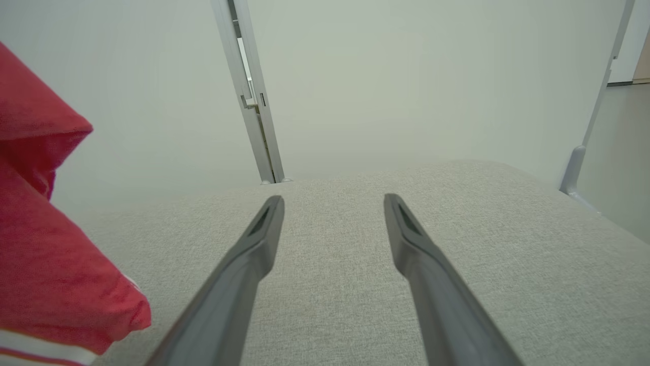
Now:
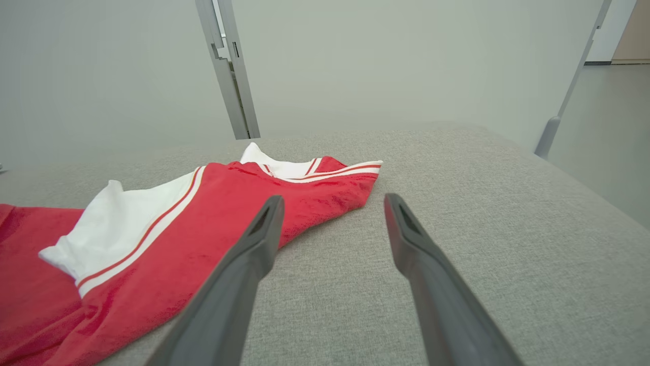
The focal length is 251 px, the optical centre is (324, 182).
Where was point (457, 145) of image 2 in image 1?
[482, 187]
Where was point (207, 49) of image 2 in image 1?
[237, 100]
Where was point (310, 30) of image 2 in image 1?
[330, 79]
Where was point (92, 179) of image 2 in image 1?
[134, 228]
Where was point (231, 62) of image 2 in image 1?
[258, 112]
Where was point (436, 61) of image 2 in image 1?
[452, 100]
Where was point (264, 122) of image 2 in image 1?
[289, 167]
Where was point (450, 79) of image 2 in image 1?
[467, 115]
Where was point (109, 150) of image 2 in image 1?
[144, 193]
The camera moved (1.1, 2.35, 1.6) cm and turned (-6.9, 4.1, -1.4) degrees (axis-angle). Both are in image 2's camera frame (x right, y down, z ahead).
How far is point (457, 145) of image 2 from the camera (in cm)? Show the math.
Match in image 1: (482, 187)
Lens distortion: small
Corrected for the turn = (482, 187) rotated by (6.9, -4.1, 1.4) degrees = (459, 161)
Parallax in y = 161 − 145 = 16 px
Pixels from centre = 161 − 182 = -21 px
Depth = (focal length × move down − pixels from centre × move ahead) / parallax = (251 × 2.35 − (-21) × 1.6) / 16 = (589.85 − (-33.6)) / 16 = 623.45 / 16 = 39.0 cm
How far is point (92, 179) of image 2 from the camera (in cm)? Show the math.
Match in image 1: (134, 228)
Lens distortion: too large to triangulate
Depth by eye ≈ 35.6 cm
